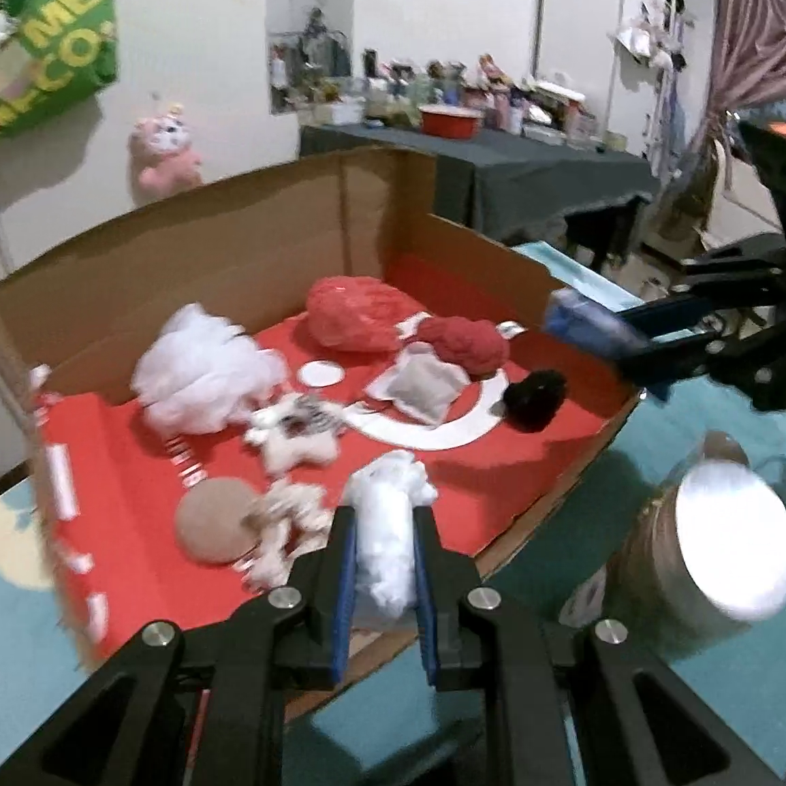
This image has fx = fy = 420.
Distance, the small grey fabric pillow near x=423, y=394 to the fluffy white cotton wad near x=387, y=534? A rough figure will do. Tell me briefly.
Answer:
Best guess: 18 cm.
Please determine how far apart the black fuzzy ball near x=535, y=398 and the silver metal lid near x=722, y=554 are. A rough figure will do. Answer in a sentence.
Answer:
I'd say 19 cm.
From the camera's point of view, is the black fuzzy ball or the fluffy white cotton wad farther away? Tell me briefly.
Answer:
the black fuzzy ball
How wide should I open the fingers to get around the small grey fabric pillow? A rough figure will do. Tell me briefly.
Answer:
5 cm
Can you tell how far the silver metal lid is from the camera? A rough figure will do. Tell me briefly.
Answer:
Roughly 8 cm from the viewpoint.
